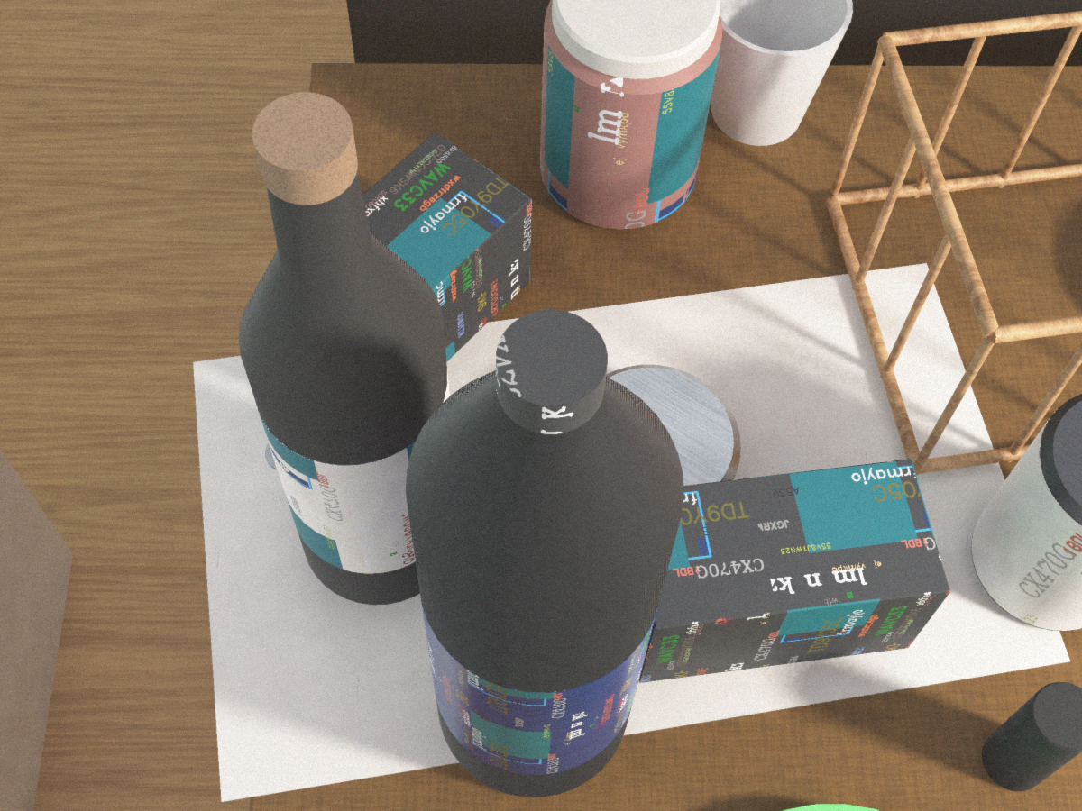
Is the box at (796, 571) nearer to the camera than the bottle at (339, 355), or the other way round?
the bottle
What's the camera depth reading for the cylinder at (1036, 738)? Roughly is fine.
585 mm
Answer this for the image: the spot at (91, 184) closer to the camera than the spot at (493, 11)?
no
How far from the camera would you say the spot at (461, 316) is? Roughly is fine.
717 mm
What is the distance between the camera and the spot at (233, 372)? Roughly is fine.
733 mm
